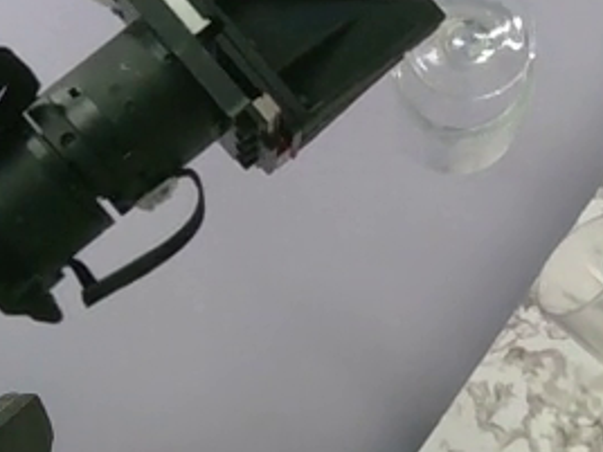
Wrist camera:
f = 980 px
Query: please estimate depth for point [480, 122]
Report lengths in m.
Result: The camera is 0.427 m from point [480, 122].
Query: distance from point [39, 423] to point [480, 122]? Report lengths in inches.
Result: Looks like 12.3 in.
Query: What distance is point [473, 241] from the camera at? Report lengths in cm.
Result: Depth: 85.9 cm.
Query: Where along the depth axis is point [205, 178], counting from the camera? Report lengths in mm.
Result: Depth: 786 mm.
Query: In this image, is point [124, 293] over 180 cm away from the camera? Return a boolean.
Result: False
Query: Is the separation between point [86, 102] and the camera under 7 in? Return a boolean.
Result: False
